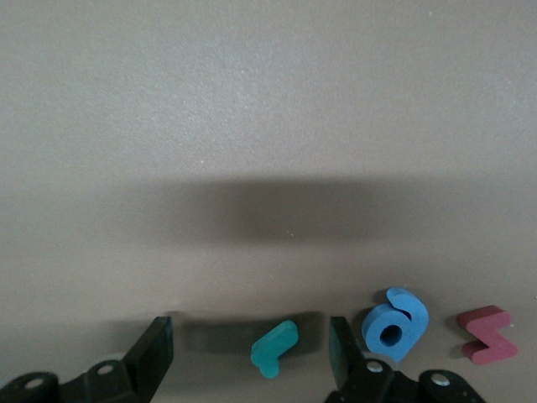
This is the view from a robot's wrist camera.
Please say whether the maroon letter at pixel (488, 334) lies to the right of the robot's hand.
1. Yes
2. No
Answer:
1. Yes
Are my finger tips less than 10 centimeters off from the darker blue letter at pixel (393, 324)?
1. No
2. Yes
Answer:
2. Yes
